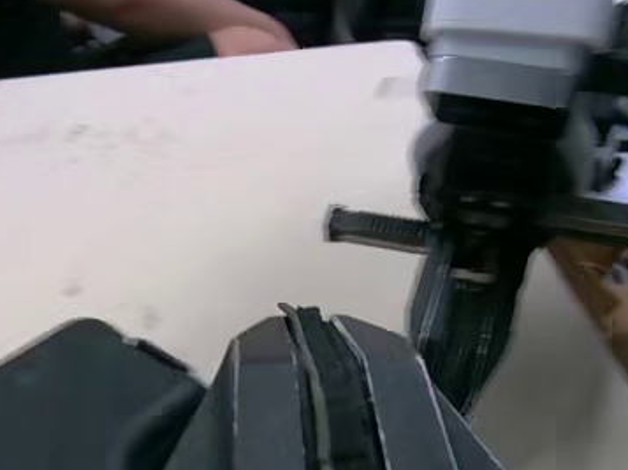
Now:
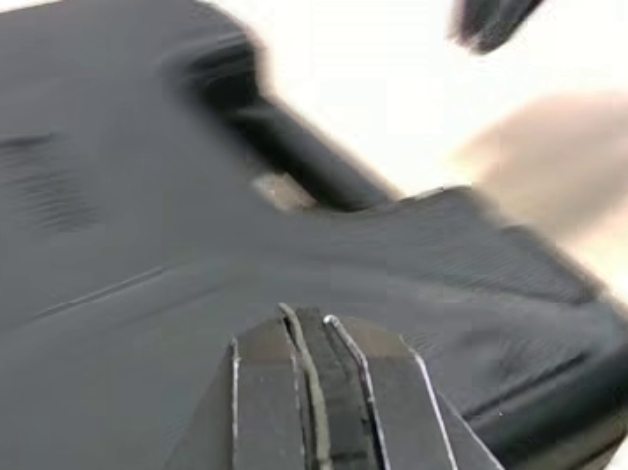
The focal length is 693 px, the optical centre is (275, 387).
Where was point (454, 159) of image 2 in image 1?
hidden
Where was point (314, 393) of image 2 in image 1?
moved
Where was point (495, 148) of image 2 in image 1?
hidden
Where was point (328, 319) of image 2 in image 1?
on the gripper
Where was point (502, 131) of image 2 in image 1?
hidden
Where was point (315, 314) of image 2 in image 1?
on the gripper
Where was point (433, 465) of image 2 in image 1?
on the gripper
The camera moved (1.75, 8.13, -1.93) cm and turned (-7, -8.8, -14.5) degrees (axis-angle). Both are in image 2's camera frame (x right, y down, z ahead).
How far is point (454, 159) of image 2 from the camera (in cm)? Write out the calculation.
Match in image 1: hidden, so can't triangulate
Depth by eye ≈ 30.7 cm
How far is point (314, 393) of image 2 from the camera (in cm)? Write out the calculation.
Match in image 1: it moved, so can't triangulate
Depth by eye ≈ 6.9 cm
